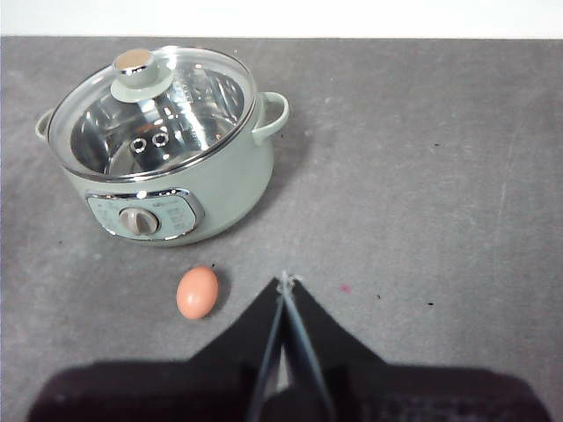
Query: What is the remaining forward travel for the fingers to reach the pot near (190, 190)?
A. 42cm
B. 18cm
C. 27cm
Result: C. 27cm
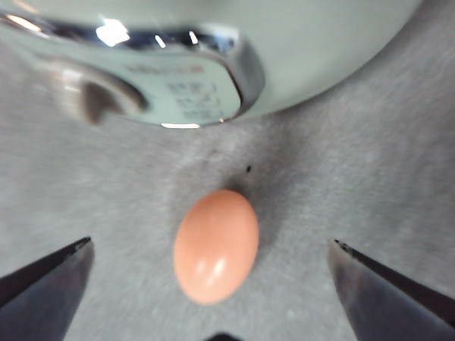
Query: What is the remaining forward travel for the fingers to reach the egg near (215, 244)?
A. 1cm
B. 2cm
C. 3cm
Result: C. 3cm
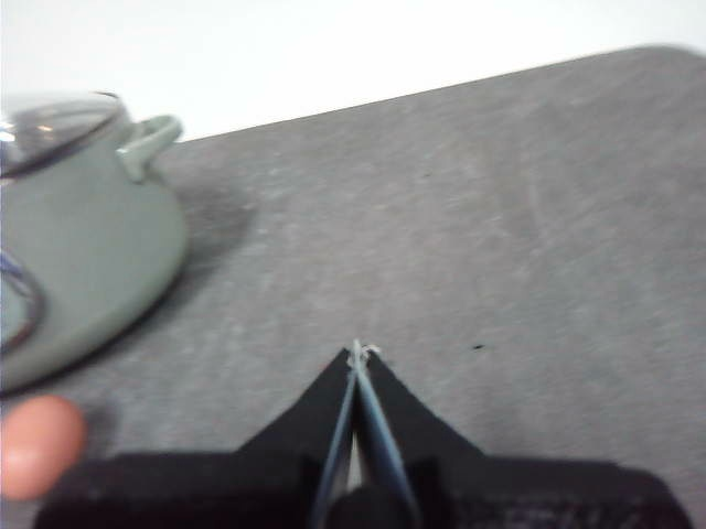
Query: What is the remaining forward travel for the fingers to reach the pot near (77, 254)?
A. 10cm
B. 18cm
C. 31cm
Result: B. 18cm
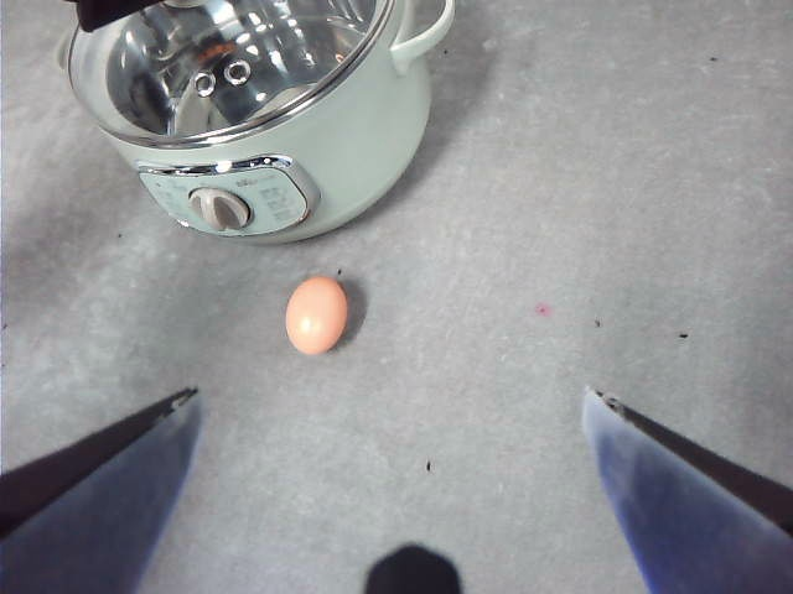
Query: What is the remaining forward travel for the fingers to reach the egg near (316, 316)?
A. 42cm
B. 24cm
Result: B. 24cm
